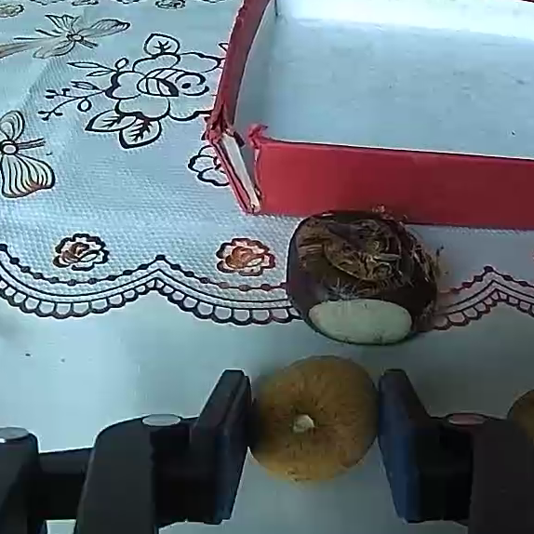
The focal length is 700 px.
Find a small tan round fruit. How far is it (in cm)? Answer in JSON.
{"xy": [316, 409], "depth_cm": 13.6}
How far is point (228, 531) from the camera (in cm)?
14.4
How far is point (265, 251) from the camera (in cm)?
22.1
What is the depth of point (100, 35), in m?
0.349
